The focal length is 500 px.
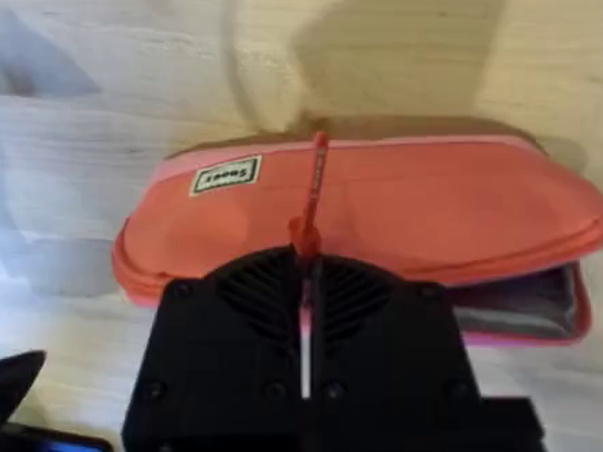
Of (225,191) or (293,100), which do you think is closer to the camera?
(225,191)

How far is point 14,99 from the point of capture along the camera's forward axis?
0.29 m

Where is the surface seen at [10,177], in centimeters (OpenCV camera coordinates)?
(-18.3, -3.1, 31.4)

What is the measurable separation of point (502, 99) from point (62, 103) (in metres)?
0.24

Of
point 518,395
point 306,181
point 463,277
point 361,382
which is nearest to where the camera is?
point 361,382

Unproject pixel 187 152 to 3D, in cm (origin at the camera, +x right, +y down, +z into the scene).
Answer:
(-6.5, -4.2, 28.6)

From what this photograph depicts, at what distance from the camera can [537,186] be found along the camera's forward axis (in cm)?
21.2

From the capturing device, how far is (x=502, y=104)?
0.835 feet

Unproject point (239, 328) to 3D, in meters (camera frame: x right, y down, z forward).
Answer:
(-0.016, 0.027, 0.131)

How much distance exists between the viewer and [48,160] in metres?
0.30

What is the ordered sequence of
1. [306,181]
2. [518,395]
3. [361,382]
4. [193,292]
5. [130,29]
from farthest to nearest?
[518,395] → [130,29] → [306,181] → [193,292] → [361,382]

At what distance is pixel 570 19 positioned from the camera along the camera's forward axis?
0.23 meters

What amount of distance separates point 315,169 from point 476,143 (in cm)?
8.0

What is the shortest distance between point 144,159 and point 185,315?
183 mm

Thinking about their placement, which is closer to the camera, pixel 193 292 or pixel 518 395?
pixel 193 292

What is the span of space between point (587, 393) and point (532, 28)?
0.24m

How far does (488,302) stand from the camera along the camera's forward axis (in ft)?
0.74

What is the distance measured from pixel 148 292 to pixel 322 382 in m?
0.13

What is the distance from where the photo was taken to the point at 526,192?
211 mm

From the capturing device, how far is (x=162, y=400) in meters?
0.11

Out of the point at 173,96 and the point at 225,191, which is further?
the point at 173,96

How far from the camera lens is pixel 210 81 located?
268 mm

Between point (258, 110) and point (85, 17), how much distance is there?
102mm
